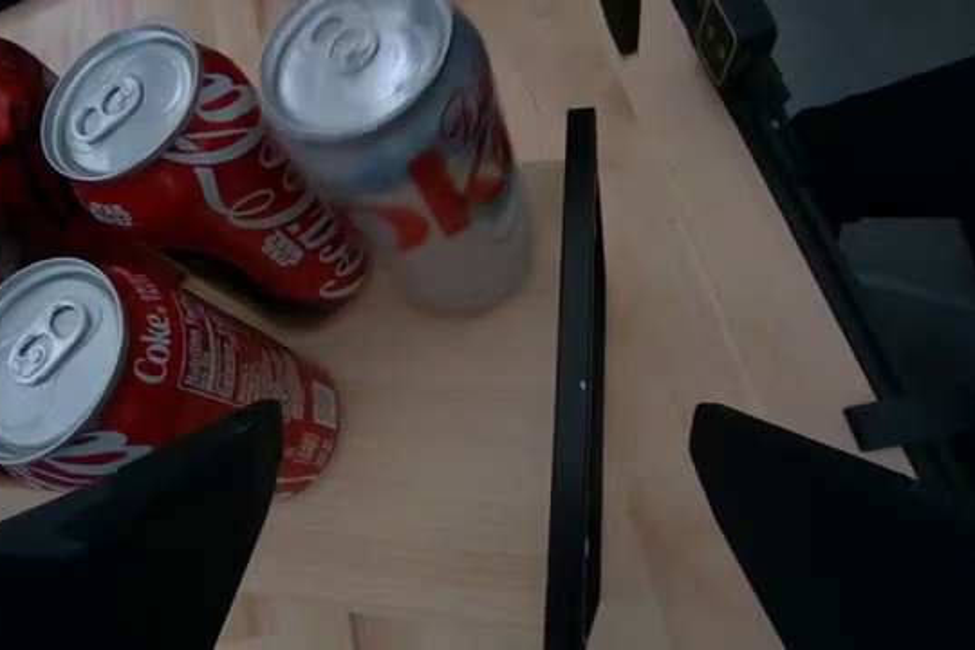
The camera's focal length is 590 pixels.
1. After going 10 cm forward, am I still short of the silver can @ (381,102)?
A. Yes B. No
B.
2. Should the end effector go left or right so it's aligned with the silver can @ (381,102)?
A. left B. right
A.
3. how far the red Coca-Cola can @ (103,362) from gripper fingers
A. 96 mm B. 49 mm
A.
